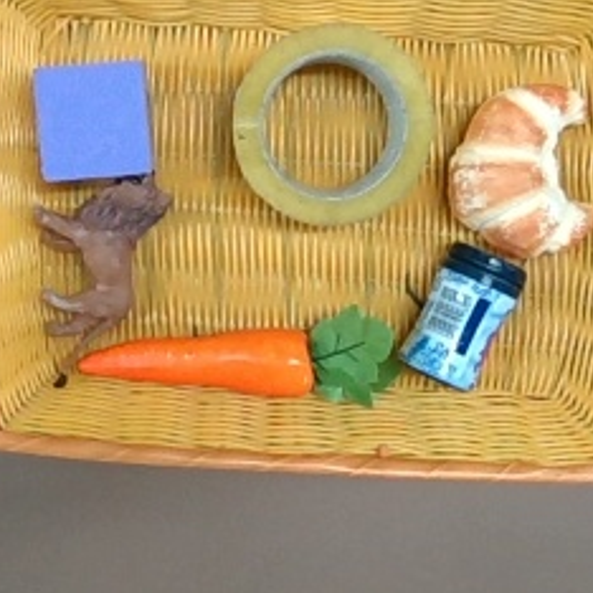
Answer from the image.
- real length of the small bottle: 76 millimeters.
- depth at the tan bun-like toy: 547 millimeters.
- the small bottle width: 42 millimeters.
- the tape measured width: 110 millimeters.
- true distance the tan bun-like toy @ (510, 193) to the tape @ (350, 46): 121 millimeters.
